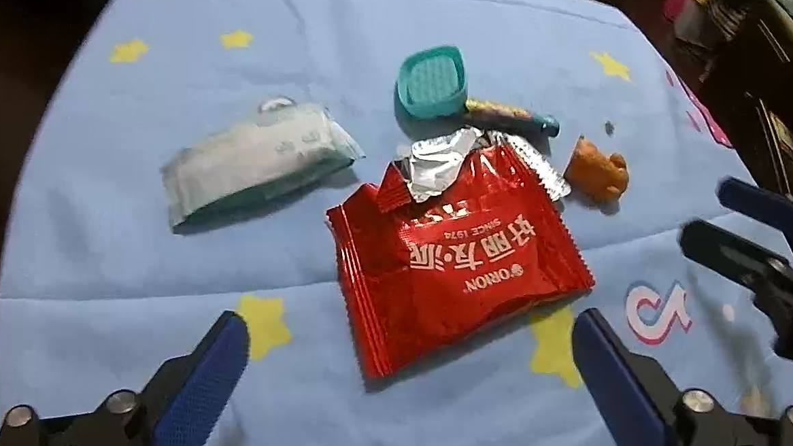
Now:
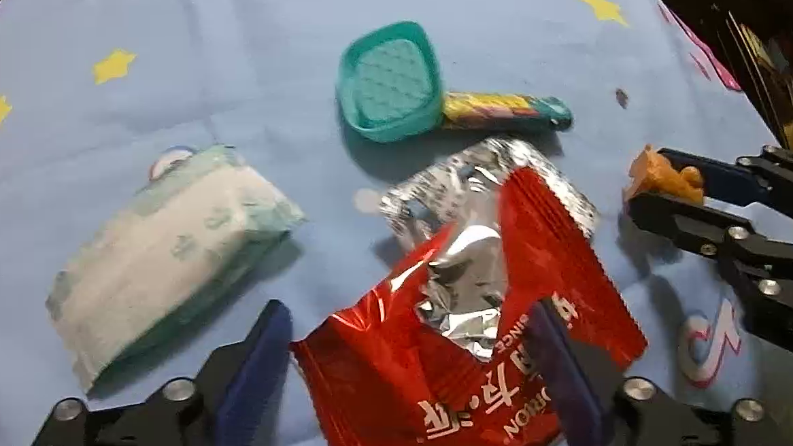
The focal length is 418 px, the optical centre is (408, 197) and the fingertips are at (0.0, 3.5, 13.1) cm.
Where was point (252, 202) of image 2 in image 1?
[334, 136]
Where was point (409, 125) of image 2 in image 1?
[440, 108]
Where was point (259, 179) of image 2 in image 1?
[338, 127]
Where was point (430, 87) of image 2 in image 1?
[458, 86]
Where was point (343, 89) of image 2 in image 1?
[400, 82]
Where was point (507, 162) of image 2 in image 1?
[503, 142]
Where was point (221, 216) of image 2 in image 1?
[313, 137]
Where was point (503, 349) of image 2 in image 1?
[476, 234]
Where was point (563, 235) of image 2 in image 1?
[532, 189]
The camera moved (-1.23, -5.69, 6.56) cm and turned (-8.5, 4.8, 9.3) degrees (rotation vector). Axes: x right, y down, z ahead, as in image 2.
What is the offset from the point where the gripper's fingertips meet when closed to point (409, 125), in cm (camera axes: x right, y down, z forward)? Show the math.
Match in image 1: (440, 108)
Lens distortion: small
Corrected for the turn = (440, 108) rotated by (8.5, -4.8, -9.3) degrees = (385, 40)
Shift in y = 40 - 125 = -85 px
Pixels from centre = 40 - 197 = -157 px
Depth = (focal length · move down - pixels from centre · move ahead) / shift = (418 · (-5.69) - (-157) · 6.56) / (-85) = (-2378.42 - (-1029.92)) / (-85) = -1348.5 / (-85) = 15.9 cm
Right of the camera = (x - centre x) · depth / focal length = (409 - 408) · 15.9 / 418 = 0.0 cm
Down from the camera = (y - centre y) · depth / focal length = (125 - 197) · 15.9 / 418 = -2.7 cm
From the fingertips = (right, down, depth) - fingertips = (0.0, -2.7, 15.9) - (0.0, 3.5, 13.1) = (0.0, -6.2, 2.8) cm
Is that point where the fingertips would close? no
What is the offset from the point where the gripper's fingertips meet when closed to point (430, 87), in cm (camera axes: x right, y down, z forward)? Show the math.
Match in image 1: (458, 86)
Lens distortion: small
Corrected for the turn = (458, 86) rotated by (8.5, -4.8, -9.3) degrees = (400, 13)
Shift in y = 13 - 87 = -74 px
Pixels from centre = 13 - 197 = -184 px
Depth = (focal length · move down - pixels from centre · move ahead) / shift = (418 · (-5.69) - (-184) · 6.56) / (-74) = (-2378.42 - (-1207.04)) / (-74) = -1171.38 / (-74) = 15.8 cm
Right of the camera ≈ 0.9 cm
Down from the camera ≈ -4.3 cm
From the fingertips = (right, down, depth) - fingertips = (0.9, -4.3, 15.8) - (0.0, 3.5, 13.1) = (0.9, -7.8, 2.7) cm
Is that point where the fingertips would close? no
